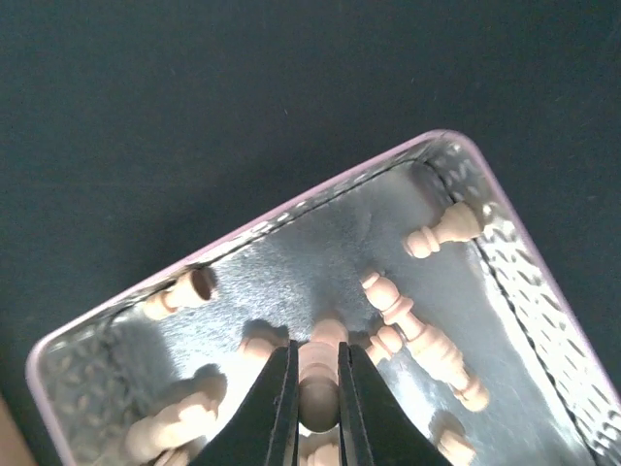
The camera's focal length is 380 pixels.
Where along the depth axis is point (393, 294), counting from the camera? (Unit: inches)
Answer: The camera is 6.1 in from point (393, 294).
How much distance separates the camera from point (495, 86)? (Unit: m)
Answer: I'd estimate 0.169 m.
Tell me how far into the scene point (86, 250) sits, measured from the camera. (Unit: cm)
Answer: About 18.0 cm from the camera.
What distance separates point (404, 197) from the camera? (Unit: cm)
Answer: The camera is 16.7 cm from point (404, 197).
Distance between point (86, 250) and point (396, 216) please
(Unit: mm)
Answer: I'd say 146 mm.
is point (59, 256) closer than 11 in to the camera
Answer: yes
